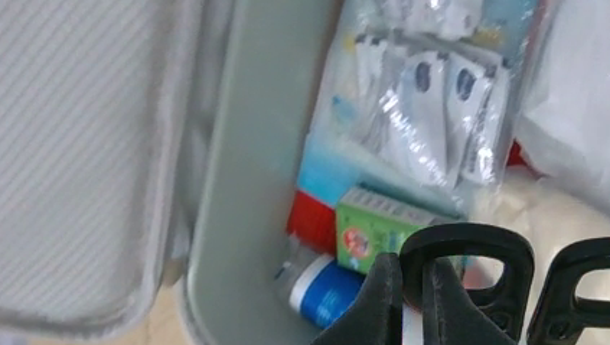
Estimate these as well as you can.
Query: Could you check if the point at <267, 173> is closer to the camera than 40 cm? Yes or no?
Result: Yes.
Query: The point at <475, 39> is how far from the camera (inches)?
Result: I'd say 8.5 in.
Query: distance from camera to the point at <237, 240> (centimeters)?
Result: Maybe 29.3 cm.
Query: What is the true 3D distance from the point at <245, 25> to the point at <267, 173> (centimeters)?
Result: Straight line: 7.7 cm.
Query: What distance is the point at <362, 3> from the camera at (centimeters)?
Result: Roughly 23.7 cm from the viewpoint.
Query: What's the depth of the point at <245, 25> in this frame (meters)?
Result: Depth: 0.233 m.
